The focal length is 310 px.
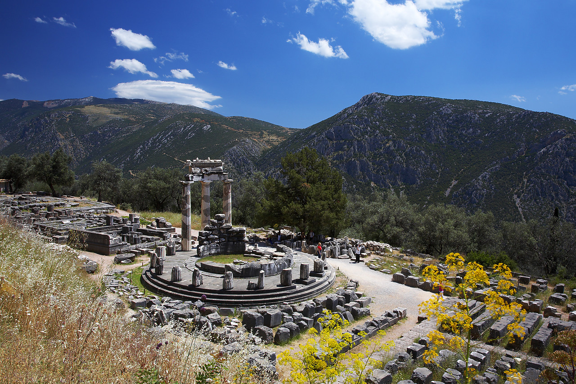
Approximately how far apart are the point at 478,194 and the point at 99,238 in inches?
2219

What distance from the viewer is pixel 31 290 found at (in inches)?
244

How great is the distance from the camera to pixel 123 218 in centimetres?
3075

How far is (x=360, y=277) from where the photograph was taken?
19625mm

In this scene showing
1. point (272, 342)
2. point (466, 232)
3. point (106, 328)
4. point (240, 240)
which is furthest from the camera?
point (466, 232)

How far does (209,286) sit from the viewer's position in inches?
572

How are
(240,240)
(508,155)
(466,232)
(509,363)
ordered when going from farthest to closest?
(508,155) → (466,232) → (240,240) → (509,363)

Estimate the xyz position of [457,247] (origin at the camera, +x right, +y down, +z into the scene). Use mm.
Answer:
(15247, 5022, 28031)

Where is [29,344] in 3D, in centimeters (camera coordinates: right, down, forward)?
(-389, 229, 469)

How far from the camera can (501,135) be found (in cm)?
6400

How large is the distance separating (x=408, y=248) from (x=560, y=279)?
11.4 m

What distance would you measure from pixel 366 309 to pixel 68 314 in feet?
38.1

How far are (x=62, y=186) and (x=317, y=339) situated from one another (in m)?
56.7

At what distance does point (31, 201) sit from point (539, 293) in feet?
163

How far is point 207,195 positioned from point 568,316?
79.1 ft

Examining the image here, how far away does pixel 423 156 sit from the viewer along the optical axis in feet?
224

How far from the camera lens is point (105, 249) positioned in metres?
21.5

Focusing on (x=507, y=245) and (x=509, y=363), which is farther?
(x=507, y=245)

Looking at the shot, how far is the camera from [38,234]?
15.7 meters

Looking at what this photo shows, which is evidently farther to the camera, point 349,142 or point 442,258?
point 349,142

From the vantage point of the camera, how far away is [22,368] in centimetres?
413

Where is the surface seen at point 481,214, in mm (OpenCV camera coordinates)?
(19653, 2242, 31672)
